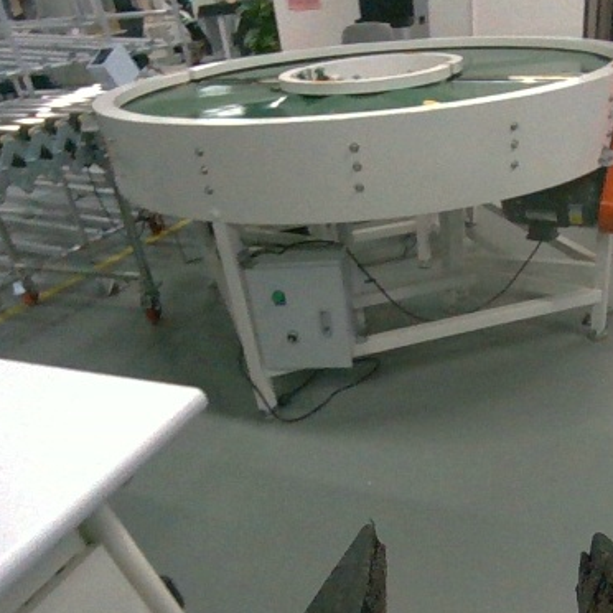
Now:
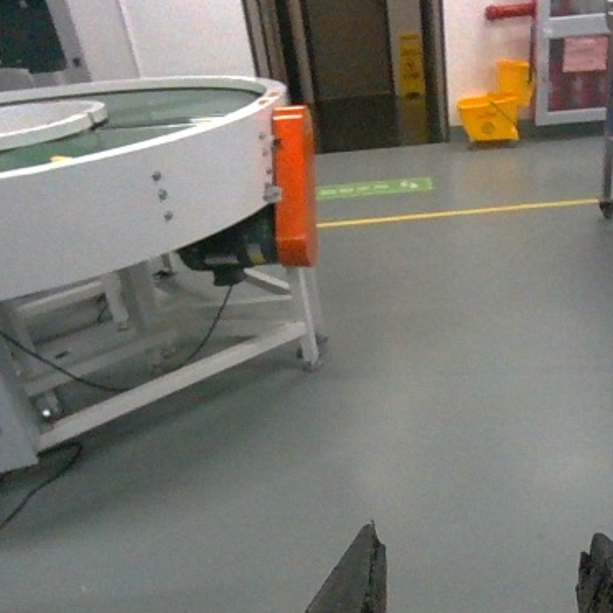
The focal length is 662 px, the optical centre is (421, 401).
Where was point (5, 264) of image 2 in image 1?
[375, 189]
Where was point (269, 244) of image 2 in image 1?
[591, 207]
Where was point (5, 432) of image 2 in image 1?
[334, 335]
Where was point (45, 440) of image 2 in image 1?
[358, 350]
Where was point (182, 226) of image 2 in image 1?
[522, 177]
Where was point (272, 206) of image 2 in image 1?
[604, 170]
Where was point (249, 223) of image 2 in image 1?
[578, 183]
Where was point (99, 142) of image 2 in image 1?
[459, 91]
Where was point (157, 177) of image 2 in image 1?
[514, 127]
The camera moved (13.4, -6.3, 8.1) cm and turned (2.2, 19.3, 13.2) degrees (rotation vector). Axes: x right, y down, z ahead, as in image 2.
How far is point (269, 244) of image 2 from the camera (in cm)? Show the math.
In image 1: (591, 207)
Lens distortion: small
Without the rotation = (591, 207) rotated by (-2.2, -19.3, -13.2) degrees = (321, 230)
Disparity in x = 321 - 269 = 52 px
Pixels from centre = 321 - 421 = -100 px
Depth = (focal length * move right - pixels from centre * move ahead) / disparity = (662 * 13.4 - (-100) * 8.1) / 52 = (8870.8 - (-810)) / 52 = 9680.8 / 52 = 186.2 cm
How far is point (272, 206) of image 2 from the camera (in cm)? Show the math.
In image 1: (604, 170)
Lens distortion: small
Without the rotation = (604, 170) rotated by (-2.2, -19.3, -13.2) degrees = (325, 194)
Disparity in x = 325 - 272 = 53 px
Pixels from centre = 325 - 421 = -96 px
Depth = (focal length * move right - pixels from centre * move ahead) / disparity = (662 * 13.4 - (-96) * 8.1) / 53 = (8870.8 - (-777.6)) / 53 = 9648.4 / 53 = 182.0 cm
